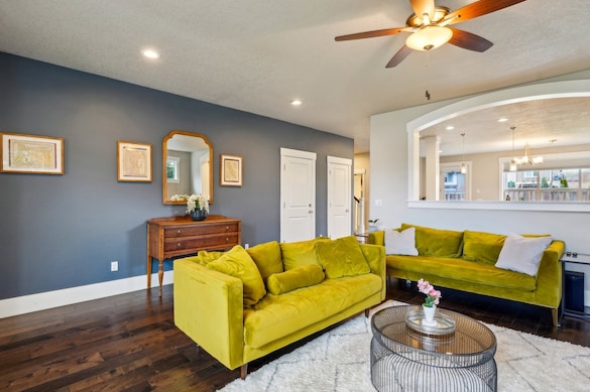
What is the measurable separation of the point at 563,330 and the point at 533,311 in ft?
1.47

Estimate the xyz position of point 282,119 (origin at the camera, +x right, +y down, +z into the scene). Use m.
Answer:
(-0.22, -1.41, 5.60)

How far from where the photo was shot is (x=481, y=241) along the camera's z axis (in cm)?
364

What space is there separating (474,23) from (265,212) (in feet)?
13.0

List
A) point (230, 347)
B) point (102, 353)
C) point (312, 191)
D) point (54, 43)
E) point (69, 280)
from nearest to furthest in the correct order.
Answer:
point (230, 347), point (102, 353), point (54, 43), point (69, 280), point (312, 191)

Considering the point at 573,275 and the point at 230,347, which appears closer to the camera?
the point at 230,347

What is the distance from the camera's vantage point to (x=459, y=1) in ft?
7.03

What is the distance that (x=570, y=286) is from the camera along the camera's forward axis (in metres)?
3.09

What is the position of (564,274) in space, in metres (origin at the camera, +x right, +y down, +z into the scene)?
(2.76, 0.81, 3.08)

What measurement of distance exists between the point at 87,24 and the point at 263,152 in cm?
317

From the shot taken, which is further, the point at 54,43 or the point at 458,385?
the point at 54,43

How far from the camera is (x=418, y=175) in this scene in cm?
477

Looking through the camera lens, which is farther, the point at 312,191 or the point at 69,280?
the point at 312,191

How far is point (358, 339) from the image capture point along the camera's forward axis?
2525 millimetres

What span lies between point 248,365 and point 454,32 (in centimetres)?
271

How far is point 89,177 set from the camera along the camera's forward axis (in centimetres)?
353

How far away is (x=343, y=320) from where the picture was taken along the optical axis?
289 cm

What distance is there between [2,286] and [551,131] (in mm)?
9221

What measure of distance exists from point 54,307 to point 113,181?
4.85 ft

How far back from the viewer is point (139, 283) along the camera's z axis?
12.8 feet

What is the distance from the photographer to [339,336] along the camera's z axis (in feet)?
8.48

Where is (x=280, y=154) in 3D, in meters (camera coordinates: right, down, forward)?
(-0.26, -0.77, 5.66)

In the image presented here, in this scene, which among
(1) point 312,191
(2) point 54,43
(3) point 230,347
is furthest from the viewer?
(1) point 312,191
